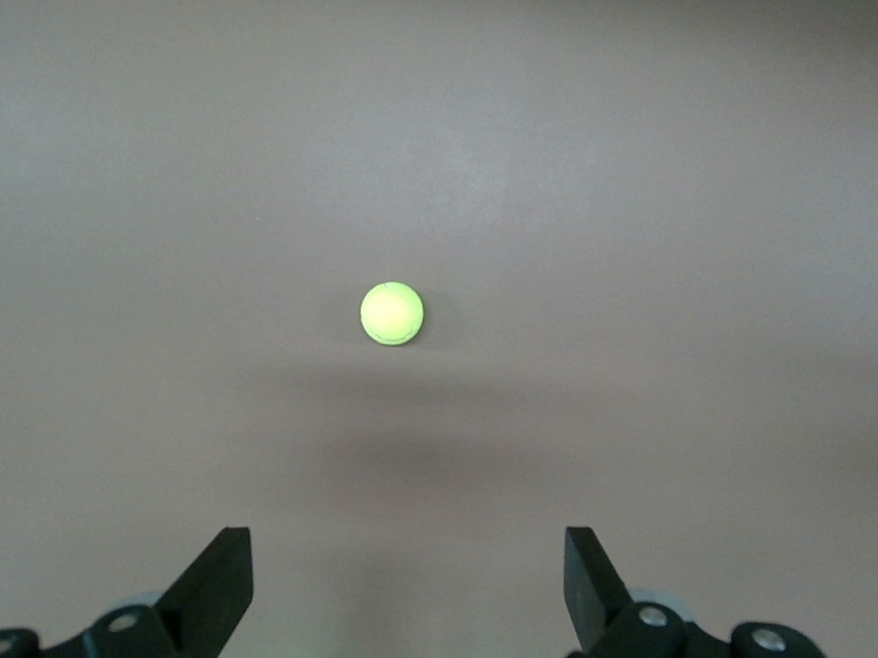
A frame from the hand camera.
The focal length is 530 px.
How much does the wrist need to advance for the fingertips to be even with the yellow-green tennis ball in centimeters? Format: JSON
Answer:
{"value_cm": 39.5}
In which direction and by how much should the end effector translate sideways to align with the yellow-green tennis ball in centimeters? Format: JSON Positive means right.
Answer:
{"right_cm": -4.4}
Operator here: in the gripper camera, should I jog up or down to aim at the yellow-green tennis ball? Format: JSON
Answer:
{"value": "up"}
